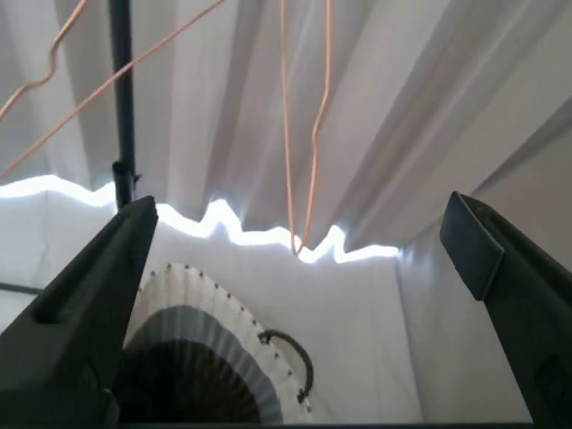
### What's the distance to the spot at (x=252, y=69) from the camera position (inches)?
about 35.5 inches

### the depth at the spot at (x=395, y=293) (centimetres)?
about 142.5 centimetres

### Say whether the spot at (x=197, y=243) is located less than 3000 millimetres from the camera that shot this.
yes

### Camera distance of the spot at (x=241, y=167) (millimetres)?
about 1161 millimetres

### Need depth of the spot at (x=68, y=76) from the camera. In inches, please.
about 37.0 inches

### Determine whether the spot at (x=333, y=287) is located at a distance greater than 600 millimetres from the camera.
yes

